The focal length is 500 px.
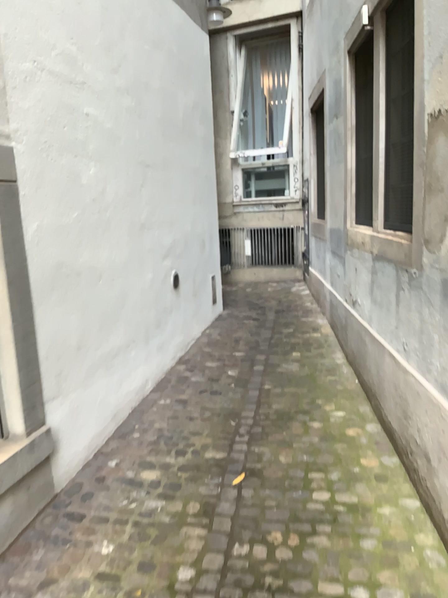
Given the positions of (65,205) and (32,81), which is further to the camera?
(65,205)

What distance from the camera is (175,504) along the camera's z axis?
95.2 inches

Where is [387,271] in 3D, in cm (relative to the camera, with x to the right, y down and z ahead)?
(91, -12, 280)

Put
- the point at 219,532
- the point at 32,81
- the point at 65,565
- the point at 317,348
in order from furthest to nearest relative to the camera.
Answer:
the point at 317,348 → the point at 32,81 → the point at 219,532 → the point at 65,565

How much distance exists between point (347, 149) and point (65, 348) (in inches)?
102

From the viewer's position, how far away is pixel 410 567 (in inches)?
77.8

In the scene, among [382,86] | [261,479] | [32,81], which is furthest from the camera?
[382,86]

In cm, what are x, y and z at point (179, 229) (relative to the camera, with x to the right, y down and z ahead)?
(-38, -56, 441)

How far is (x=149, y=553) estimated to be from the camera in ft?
6.95

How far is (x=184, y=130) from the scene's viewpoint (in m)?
4.57

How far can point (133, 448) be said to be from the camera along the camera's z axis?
2918 mm

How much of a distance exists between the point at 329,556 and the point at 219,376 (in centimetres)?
197

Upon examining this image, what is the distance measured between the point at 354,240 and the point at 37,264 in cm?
212

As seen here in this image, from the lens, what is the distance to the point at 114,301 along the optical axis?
126 inches

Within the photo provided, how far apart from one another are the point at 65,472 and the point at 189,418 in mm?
881

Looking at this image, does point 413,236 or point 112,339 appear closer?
point 413,236

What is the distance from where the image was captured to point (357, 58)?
11.8ft

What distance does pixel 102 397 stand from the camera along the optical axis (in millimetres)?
3043

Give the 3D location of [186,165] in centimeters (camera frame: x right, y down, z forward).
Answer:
(-33, -116, 464)

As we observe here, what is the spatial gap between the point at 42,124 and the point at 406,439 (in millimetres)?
2343

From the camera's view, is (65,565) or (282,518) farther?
(282,518)

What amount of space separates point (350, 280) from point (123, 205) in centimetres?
179

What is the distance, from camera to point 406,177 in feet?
8.73
